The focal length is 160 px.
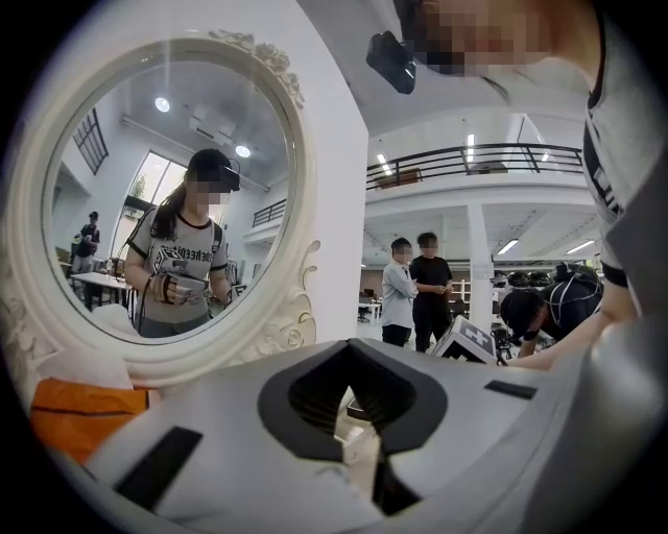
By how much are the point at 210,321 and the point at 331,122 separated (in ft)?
2.19

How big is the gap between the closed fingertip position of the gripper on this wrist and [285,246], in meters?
0.24

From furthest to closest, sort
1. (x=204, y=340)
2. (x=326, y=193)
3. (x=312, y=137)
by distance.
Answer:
(x=326, y=193), (x=312, y=137), (x=204, y=340)

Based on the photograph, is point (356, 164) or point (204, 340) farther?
point (356, 164)

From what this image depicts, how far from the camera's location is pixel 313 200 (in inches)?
13.82

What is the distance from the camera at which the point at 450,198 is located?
6.618 ft

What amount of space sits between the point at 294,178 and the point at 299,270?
214 millimetres

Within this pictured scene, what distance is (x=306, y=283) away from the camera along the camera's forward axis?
37.4 cm

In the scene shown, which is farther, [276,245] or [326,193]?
[326,193]

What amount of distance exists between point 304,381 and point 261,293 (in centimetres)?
23.2

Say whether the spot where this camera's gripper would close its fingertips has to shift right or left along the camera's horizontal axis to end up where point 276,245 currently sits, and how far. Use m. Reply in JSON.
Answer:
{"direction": "left", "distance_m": 0.139}

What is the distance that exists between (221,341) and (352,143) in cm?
80.6

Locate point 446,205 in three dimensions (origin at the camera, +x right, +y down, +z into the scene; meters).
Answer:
(1.607, -0.918, 2.058)

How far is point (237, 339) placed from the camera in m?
0.22

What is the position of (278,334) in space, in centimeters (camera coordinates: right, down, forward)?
(-12.6, 13.8, 28.9)

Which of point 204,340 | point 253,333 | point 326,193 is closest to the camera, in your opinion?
point 204,340

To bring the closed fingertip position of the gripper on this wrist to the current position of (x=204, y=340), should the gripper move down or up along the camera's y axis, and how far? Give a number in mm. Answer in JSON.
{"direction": "down", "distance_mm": 56}

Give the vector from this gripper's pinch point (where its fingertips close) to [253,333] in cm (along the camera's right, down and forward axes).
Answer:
(-17.0, 7.2, 14.6)

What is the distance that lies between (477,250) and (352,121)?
7.147 feet

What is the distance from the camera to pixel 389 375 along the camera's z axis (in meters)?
0.07

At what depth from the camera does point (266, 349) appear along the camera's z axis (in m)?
0.28

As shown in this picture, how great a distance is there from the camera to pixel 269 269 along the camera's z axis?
281 mm

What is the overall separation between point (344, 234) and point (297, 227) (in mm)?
259

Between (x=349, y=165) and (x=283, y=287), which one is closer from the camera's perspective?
(x=283, y=287)

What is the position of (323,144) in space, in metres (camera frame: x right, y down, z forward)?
(-0.055, -0.376, 0.414)

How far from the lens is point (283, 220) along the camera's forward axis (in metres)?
0.32

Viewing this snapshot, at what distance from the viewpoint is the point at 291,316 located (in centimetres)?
32.7
